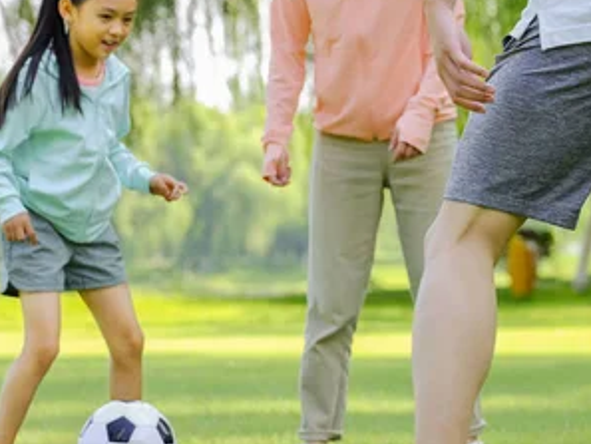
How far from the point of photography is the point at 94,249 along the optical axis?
247 inches

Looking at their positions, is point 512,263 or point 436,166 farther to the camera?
point 512,263

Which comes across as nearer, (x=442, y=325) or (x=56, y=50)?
(x=442, y=325)

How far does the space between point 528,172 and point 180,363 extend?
1020 centimetres

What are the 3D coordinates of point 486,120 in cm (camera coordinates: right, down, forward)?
(41, -22, 386)

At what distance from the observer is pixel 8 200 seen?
5956 millimetres

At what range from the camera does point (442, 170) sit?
615 cm

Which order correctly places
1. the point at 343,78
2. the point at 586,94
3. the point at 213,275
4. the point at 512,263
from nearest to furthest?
the point at 586,94 < the point at 343,78 < the point at 512,263 < the point at 213,275

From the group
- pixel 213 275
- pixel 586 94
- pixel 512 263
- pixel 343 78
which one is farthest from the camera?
pixel 213 275

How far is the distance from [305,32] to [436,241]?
248 centimetres

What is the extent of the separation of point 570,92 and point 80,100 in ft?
9.02

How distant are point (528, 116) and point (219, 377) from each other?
819 centimetres

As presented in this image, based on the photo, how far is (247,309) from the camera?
27.0 meters

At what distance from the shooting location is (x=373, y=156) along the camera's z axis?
618cm

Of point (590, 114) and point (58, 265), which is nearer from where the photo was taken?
point (590, 114)

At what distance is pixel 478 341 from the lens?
153 inches

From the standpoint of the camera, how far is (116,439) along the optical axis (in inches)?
231

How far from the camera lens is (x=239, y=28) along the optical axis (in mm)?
25385

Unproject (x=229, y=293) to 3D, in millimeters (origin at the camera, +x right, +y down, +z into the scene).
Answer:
(-1360, 1489, 37458)

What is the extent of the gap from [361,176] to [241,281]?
163 ft

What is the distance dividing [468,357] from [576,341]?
1294cm

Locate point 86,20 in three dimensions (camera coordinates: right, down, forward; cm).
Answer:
(-71, -69, 620)

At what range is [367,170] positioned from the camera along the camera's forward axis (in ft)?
20.3
